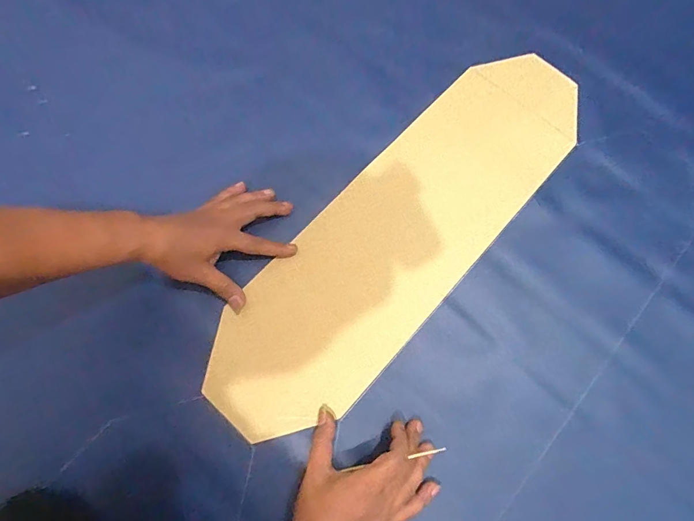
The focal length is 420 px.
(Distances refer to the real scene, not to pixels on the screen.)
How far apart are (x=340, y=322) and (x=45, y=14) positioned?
60.5cm

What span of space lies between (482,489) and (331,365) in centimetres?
20.2

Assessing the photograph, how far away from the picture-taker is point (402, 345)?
47.3 cm

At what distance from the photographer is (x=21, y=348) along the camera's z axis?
1.474 ft

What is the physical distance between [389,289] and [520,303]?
0.522 feet

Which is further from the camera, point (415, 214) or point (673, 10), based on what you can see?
point (673, 10)

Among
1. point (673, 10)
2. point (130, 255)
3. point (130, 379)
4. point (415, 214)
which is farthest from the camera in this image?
point (673, 10)

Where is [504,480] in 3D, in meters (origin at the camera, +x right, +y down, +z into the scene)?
(0.164, 0.229, 0.434)

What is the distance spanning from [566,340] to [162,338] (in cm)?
46.2

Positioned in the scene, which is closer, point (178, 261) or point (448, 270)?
point (178, 261)

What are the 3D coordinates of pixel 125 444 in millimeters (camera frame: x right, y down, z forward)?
(-234, 194, 441)

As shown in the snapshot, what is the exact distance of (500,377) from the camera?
480 mm

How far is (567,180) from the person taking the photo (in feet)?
1.74

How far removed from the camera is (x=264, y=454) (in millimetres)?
444

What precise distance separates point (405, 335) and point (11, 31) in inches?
26.80

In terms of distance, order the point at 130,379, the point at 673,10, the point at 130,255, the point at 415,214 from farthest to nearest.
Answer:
the point at 673,10
the point at 415,214
the point at 130,379
the point at 130,255

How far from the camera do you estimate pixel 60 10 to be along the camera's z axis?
596 mm

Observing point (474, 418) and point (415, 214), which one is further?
point (415, 214)

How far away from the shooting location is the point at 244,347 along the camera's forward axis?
1.549 feet

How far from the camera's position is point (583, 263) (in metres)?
0.50

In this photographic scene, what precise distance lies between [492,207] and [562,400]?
0.783 feet

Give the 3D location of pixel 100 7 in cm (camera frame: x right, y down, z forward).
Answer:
(-36.9, -37.8, 62.2)

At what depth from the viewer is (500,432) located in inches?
17.98
